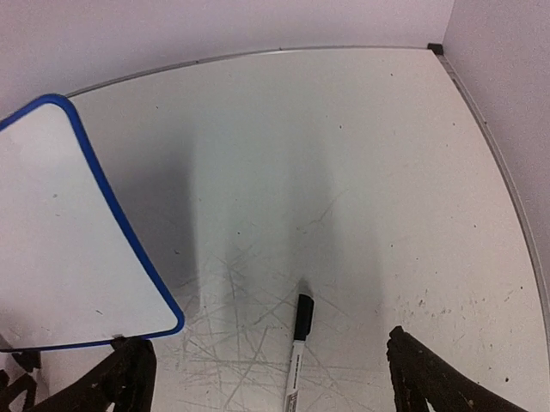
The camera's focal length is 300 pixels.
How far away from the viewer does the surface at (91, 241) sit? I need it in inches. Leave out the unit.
7.2
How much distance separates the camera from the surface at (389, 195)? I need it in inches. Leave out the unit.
11.9
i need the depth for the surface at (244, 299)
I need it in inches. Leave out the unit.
10.6
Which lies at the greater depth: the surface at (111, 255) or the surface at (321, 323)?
surface at (321, 323)
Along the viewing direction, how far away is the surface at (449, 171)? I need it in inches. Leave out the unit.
12.1
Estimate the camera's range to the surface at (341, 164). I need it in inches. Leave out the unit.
12.9
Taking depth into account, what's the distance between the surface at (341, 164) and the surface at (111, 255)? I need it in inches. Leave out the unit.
9.9
